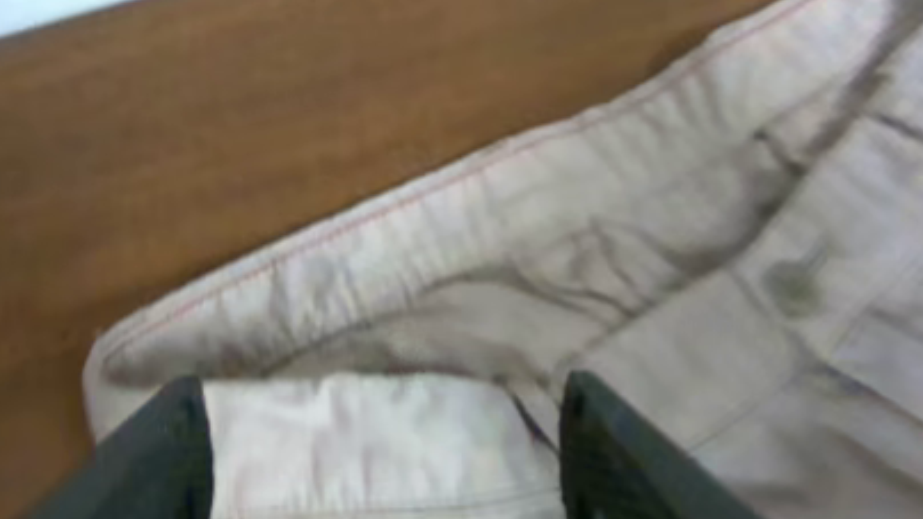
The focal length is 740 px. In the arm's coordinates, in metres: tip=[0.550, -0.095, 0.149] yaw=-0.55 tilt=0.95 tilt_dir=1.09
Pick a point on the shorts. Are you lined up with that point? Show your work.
Shorts: pixel (389, 458)
Where the gripper would land if it went straight down: (432, 491)
Error right in the image ≈ -0.014 m
Error up in the image ≈ 0.009 m
Image right, in the arm's axes = (cos(yaw), sin(yaw)) = (cos(-0.55), sin(-0.55)) = (0.853, -0.523)
Image up, in the arm's axes = (-sin(yaw), cos(yaw)) = (0.523, 0.853)
Move = error right × image right + error up × image up = -0.014 × (0.853, -0.523) + 0.009 × (0.523, 0.853) = (-0.007, 0.015) m
Goal = tip + move = (0.550, -0.095) + (-0.007, 0.015) = (0.543, -0.080) m
Distance to move = √((-0.007)² + 0.015²) = 0.017 m
Lined up (within 0.02 m)? 0.017 < 0.02, so yes
